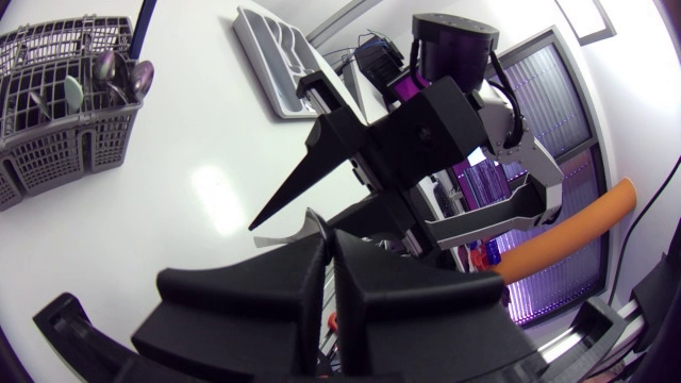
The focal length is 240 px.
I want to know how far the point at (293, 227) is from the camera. 0.412 meters
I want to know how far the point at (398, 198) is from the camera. 0.153 meters
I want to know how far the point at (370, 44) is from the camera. 1.272 meters
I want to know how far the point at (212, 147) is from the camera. 0.348 meters
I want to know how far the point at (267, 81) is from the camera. 0.490 meters
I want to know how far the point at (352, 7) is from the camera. 0.803 meters
